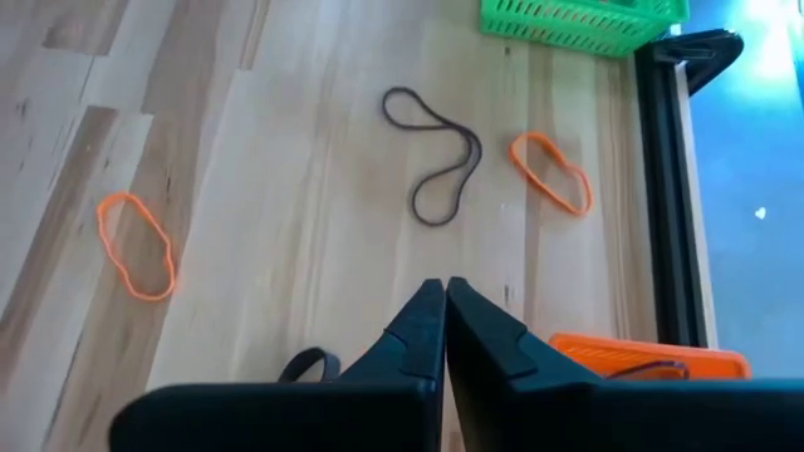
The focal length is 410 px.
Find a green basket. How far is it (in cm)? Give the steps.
Pixel: (601, 26)
Edge pixels: (481, 28), (667, 28)
Size in pixels = 667 - 481 = 186 px
Actual size ≈ 13.5 cm
Depth = focal length · actual size / size in pixels = 410 · 13.5 / 186 = 29.8 cm
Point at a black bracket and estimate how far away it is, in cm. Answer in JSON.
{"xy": [710, 49], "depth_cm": 31.7}
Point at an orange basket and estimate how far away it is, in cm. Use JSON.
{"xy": [607, 357], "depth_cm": 22.1}
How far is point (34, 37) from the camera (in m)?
0.285
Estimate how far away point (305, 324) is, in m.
0.251
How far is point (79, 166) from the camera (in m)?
0.262
